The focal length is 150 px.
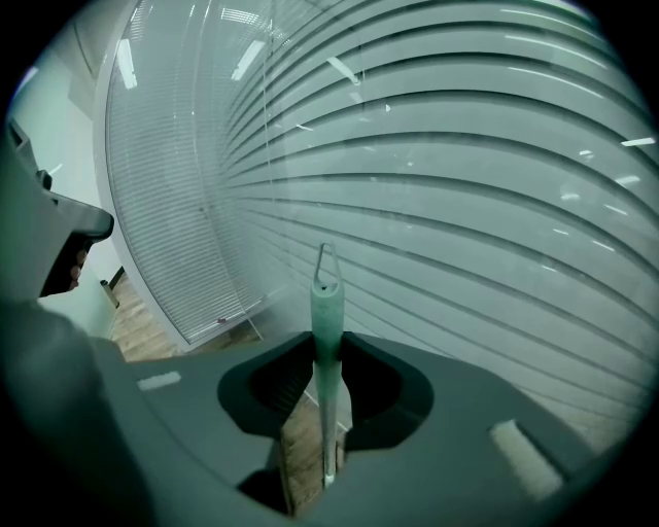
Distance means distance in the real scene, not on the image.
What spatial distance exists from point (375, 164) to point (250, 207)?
8.80 inches

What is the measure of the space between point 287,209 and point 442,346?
0.18 metres

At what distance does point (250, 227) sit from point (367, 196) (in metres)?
0.24

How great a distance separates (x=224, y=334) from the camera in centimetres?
77.6

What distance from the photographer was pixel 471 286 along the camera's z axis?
64 mm

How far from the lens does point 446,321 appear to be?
3.13 inches

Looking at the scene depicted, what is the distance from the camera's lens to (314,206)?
0.13 meters

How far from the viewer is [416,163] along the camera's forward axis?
0.210ft

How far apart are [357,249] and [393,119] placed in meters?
0.08

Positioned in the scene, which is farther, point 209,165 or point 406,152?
point 209,165

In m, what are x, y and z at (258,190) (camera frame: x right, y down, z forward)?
(-0.098, -0.092, 0.194)

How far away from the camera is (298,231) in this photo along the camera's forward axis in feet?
0.52

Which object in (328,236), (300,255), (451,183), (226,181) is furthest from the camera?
(226,181)

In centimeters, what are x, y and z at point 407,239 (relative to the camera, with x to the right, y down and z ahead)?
(4.4, -1.0, 8.3)

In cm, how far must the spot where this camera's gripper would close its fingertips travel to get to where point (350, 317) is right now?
5.1

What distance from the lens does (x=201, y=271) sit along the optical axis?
0.66 metres

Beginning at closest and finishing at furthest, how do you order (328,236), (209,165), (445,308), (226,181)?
(445,308)
(328,236)
(226,181)
(209,165)

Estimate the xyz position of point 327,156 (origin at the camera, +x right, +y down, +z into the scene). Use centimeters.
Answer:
(-0.1, -7.2, 10.0)

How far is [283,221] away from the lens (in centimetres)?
17.5

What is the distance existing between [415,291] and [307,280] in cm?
12.5

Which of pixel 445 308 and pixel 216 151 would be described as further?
pixel 216 151

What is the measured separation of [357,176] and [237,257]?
48.3 centimetres

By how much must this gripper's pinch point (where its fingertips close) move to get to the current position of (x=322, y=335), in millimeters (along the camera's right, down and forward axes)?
(2, -1, -9)

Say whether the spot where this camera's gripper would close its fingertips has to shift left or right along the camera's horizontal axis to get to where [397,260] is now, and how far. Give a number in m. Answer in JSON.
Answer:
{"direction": "right", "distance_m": 0.049}

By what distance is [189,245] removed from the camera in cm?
58.7

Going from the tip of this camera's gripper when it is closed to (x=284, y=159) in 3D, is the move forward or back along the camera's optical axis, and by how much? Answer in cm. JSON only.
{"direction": "forward", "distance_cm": 2.7}
